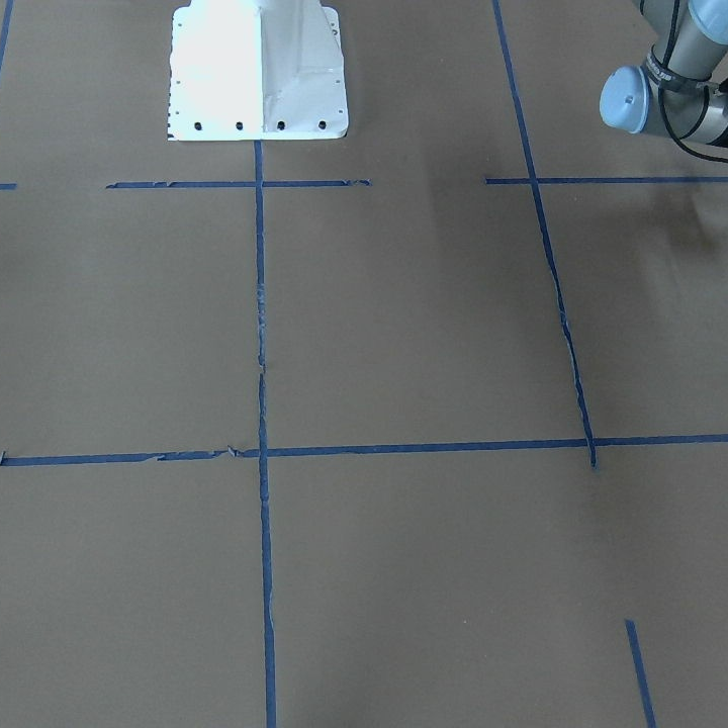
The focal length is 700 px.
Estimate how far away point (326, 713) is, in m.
0.723
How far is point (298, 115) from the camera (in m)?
1.029
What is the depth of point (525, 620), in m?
0.767
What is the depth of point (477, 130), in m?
1.060
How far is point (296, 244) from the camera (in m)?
0.958
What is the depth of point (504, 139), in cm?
105.7
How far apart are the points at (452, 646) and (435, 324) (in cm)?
39.4
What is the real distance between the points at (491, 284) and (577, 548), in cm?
35.9
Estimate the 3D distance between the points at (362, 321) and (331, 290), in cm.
6.0
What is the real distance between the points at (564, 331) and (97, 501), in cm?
62.7
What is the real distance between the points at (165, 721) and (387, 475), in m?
0.354
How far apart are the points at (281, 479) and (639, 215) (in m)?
0.646
